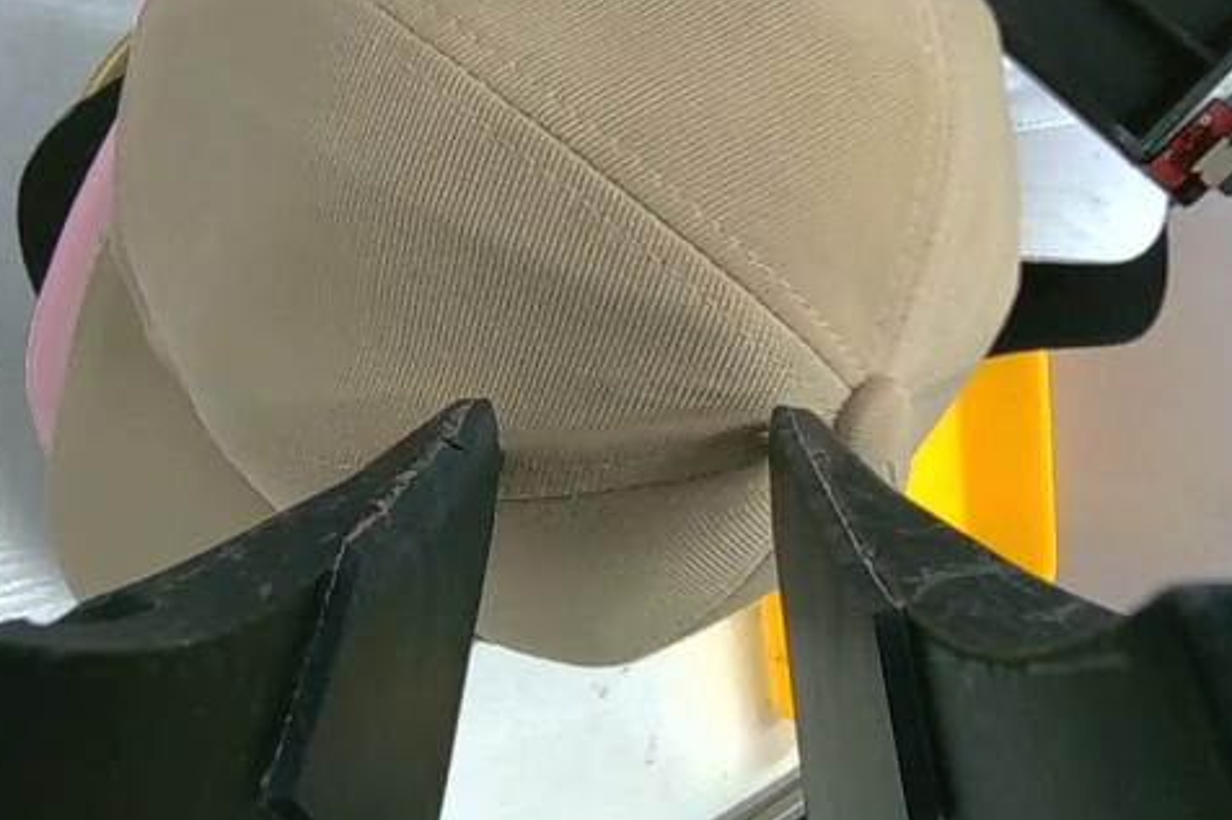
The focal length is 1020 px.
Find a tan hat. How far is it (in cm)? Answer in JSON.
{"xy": [557, 97], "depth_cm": 14.8}
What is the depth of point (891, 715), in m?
0.07
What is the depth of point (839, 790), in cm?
8.9
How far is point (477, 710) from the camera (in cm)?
42.0
